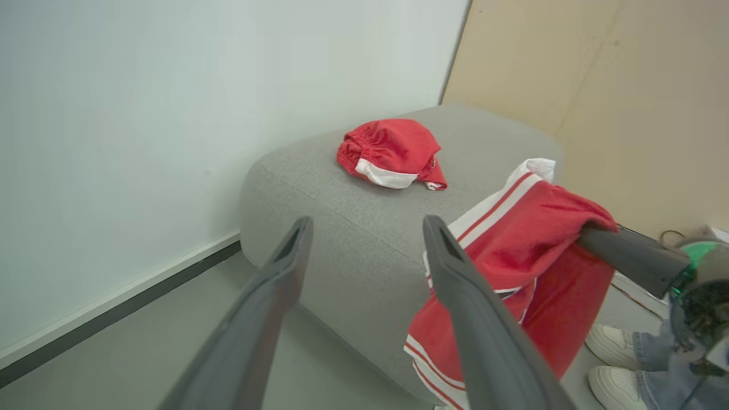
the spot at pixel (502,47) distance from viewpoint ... 1241 millimetres
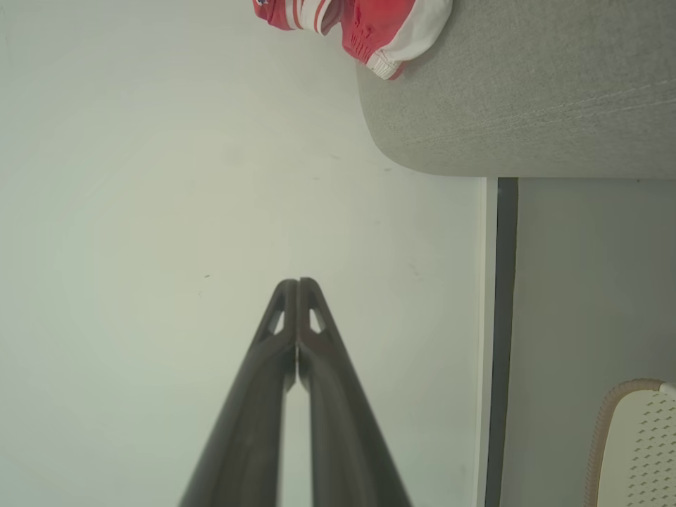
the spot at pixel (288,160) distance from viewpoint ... 613 millimetres
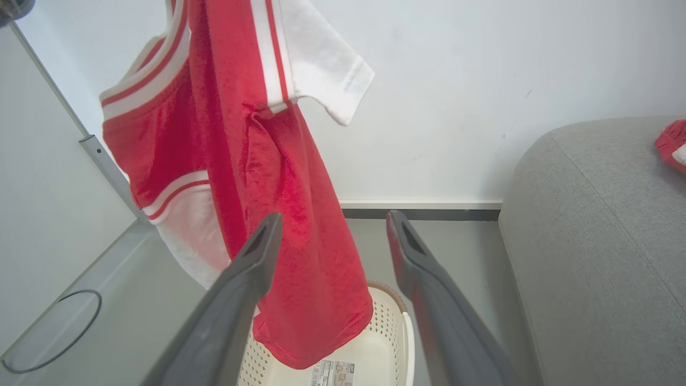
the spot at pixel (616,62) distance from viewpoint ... 466 millimetres
